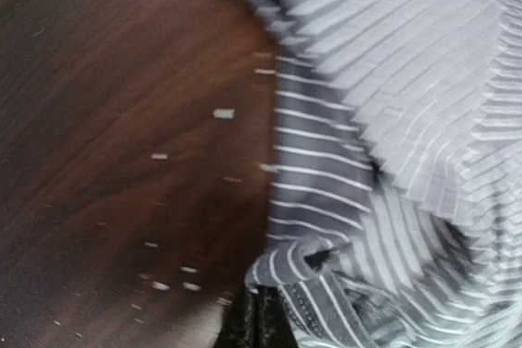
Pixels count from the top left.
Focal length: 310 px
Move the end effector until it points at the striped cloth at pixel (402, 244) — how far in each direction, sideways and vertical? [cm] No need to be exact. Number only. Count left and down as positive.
(-6, +0)
